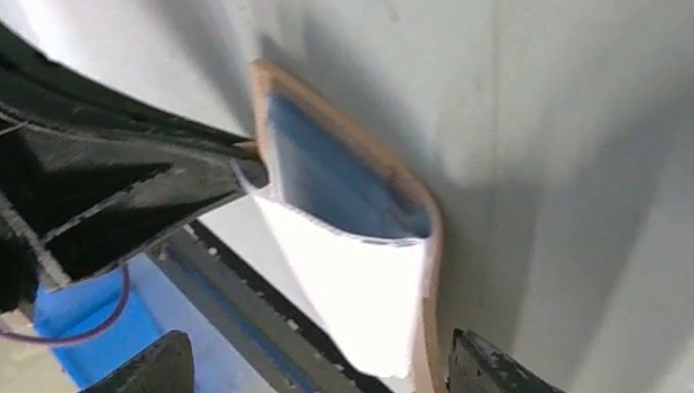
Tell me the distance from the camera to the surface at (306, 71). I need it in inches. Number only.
7.7
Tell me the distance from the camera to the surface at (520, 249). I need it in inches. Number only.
6.3
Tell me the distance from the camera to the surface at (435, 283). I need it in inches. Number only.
7.4
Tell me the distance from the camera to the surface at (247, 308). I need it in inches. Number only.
15.8
